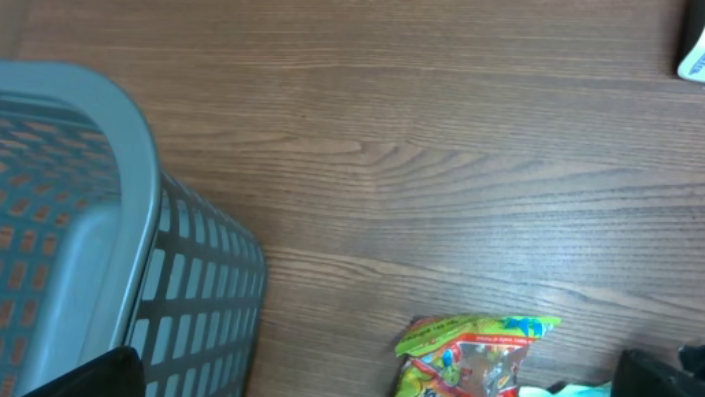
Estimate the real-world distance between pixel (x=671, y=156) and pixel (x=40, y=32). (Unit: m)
approximately 0.767 metres
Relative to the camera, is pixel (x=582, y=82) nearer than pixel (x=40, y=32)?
yes
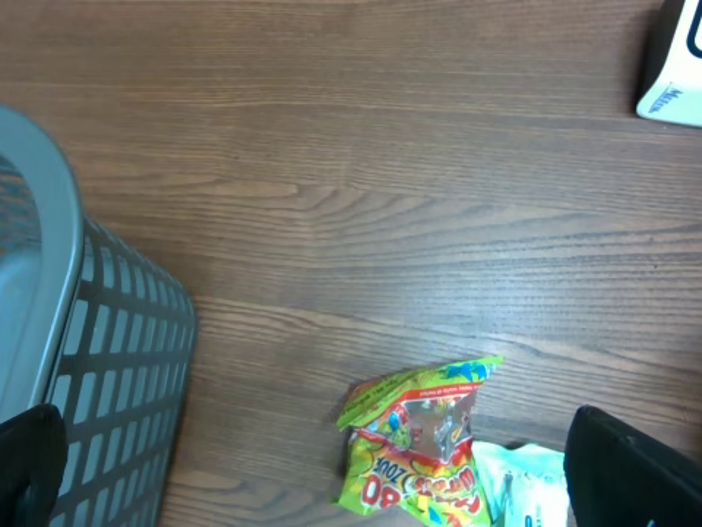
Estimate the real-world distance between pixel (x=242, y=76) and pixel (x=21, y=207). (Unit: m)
approximately 0.267 metres
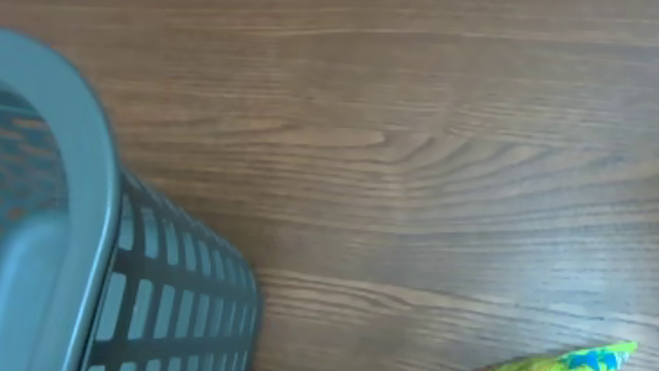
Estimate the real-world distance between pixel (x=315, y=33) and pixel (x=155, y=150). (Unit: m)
approximately 0.174 metres
